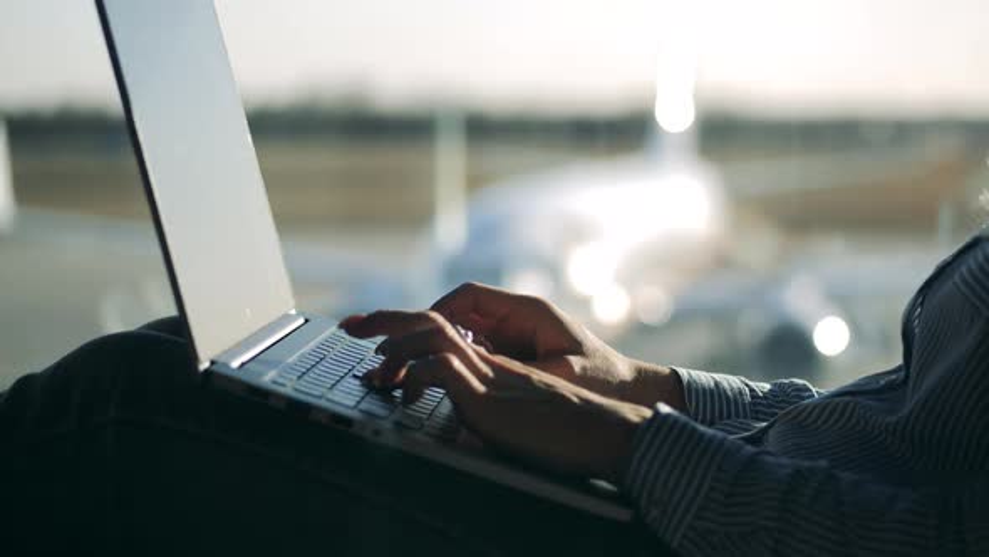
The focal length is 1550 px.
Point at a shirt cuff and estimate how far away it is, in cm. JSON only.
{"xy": [673, 470], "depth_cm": 94.3}
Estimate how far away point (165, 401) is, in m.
0.942
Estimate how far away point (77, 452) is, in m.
0.934
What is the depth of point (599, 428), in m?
0.958
